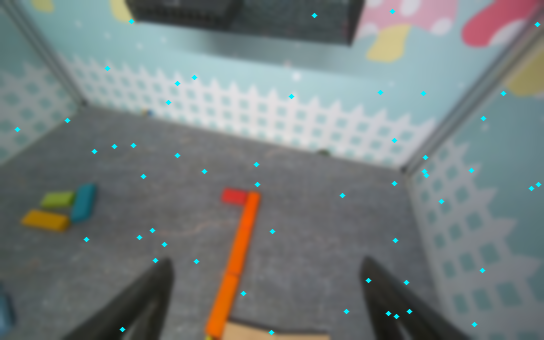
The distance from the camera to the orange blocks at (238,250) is 40 cm.
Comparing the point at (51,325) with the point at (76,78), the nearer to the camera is the point at (51,325).
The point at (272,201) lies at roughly 50 cm from the camera.
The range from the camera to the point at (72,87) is 70 cm.
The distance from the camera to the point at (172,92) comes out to 64 cm.
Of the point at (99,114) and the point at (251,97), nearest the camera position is the point at (251,97).
